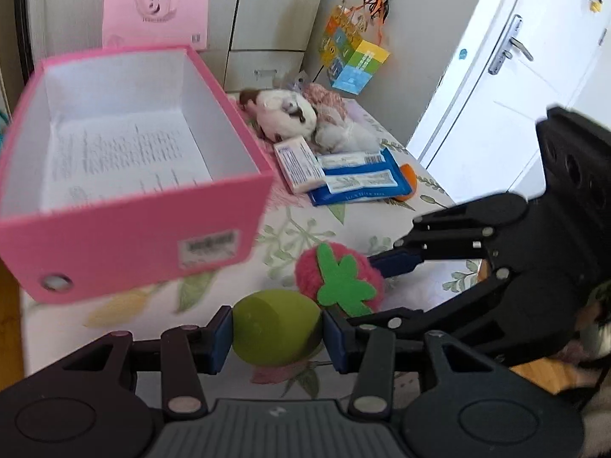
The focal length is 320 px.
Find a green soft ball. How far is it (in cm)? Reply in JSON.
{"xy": [277, 328], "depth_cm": 13.3}
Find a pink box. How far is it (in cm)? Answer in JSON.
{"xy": [131, 176], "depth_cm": 32.8}
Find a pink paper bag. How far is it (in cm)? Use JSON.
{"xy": [145, 11], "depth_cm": 67.2}
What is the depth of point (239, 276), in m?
0.287
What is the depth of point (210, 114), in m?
0.314
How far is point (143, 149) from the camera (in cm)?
35.9
